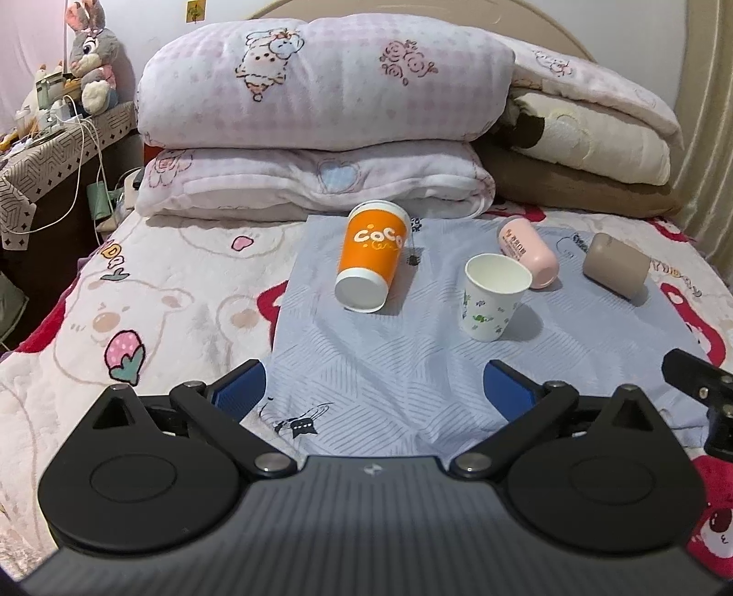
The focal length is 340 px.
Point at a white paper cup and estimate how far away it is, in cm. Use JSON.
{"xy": [502, 296], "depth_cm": 31.9}
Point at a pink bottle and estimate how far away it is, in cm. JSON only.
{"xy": [520, 240], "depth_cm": 44.5}
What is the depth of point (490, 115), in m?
0.495
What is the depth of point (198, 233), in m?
0.524
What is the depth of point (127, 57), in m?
0.821
